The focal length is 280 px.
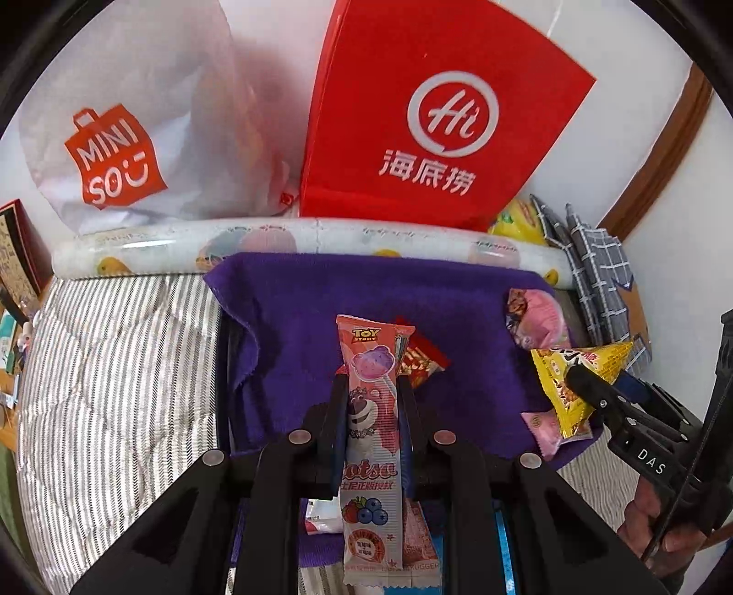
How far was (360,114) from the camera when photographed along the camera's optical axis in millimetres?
184

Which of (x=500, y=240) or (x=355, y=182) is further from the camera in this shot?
(x=500, y=240)

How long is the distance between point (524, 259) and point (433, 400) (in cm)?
20.8

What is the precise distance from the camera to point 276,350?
0.194m

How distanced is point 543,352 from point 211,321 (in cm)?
25.7

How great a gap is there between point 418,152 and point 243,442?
260 millimetres

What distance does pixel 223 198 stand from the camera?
196 millimetres

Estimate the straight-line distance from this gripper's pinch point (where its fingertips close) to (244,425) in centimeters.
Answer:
8.4

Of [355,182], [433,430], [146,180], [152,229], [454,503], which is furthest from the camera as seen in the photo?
[355,182]

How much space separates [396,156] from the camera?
0.224m

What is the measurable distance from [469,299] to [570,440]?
175 millimetres

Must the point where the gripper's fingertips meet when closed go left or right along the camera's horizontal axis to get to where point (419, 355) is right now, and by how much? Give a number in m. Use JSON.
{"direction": "right", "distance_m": 0.035}

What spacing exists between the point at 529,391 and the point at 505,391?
3.3cm

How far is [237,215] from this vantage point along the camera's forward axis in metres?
0.219

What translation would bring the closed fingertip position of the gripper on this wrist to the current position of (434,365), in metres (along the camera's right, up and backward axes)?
(0.046, -0.005, -0.073)

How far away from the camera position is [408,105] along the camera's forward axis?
7.15 inches

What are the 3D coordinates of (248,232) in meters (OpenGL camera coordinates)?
(-0.095, 0.061, -0.195)

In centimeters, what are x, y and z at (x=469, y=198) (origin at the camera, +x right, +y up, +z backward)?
(10.3, 12.0, -26.9)

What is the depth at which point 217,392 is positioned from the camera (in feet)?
0.457

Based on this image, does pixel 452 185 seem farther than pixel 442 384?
Yes

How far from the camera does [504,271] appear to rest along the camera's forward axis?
0.282 metres

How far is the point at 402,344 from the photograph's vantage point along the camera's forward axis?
0.127 metres

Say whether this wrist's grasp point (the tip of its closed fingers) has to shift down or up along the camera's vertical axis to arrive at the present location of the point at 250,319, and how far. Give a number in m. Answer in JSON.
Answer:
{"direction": "up", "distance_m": 0.030}

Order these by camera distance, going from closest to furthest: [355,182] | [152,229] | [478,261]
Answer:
[152,229] → [355,182] → [478,261]

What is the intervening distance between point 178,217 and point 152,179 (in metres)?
0.043

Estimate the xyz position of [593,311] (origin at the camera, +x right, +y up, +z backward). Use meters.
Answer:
(0.316, 0.001, -0.312)

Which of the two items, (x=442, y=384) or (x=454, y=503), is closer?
(x=454, y=503)
